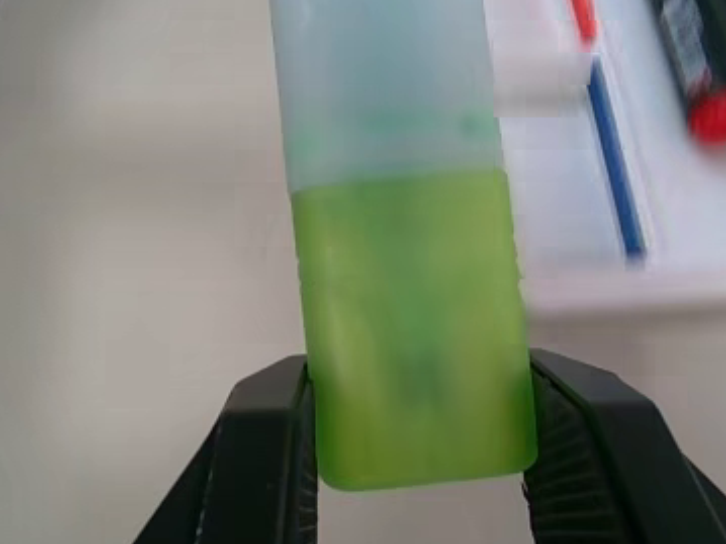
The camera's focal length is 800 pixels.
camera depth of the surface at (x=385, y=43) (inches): 4
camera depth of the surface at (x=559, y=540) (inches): 3
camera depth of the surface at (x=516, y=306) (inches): 4
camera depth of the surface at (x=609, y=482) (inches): 3
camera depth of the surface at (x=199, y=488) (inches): 3
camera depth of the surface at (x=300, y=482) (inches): 3
